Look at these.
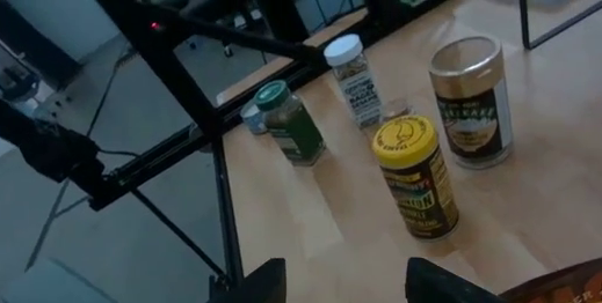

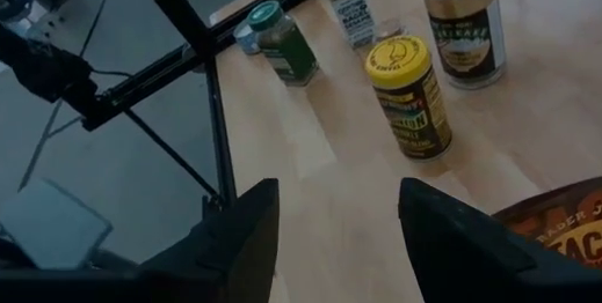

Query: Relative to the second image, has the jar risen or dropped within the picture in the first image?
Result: Dropped.
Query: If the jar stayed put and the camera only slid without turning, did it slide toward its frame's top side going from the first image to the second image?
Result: No.
